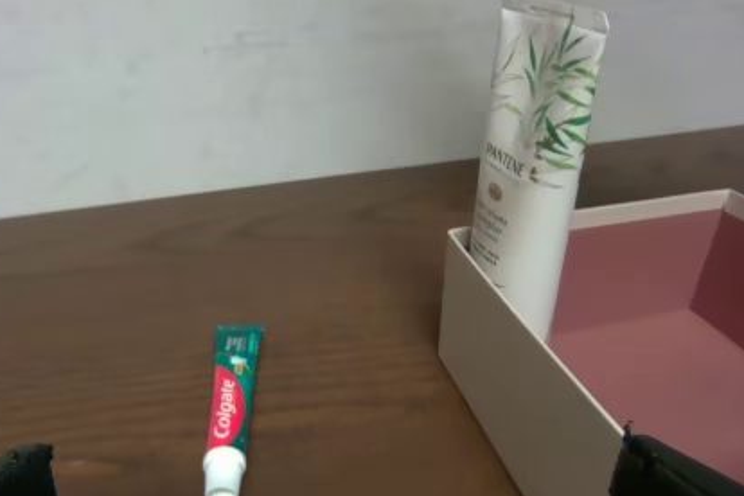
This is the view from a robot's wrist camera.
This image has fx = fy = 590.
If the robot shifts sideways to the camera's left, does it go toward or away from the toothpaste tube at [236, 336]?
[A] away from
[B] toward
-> [B] toward
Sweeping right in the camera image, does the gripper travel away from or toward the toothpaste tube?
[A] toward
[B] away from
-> [B] away from
